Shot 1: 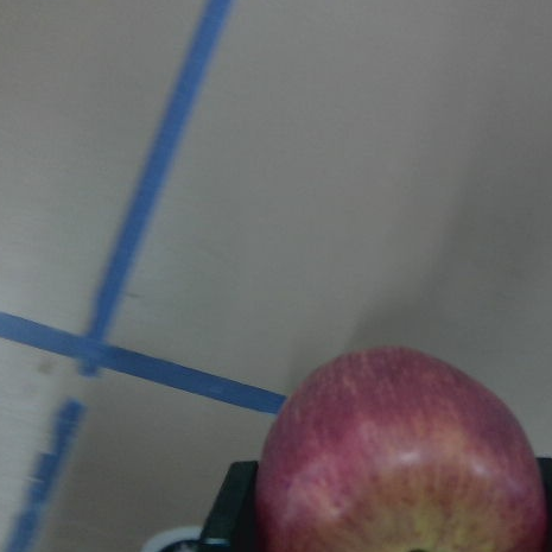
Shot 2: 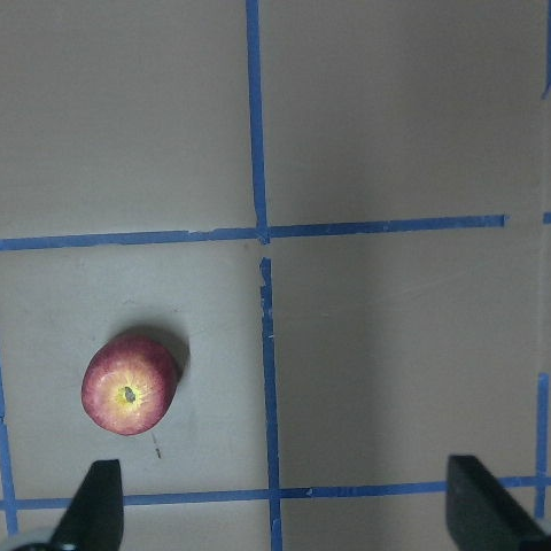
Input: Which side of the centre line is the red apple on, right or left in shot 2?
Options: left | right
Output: left
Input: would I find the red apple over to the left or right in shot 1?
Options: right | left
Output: right
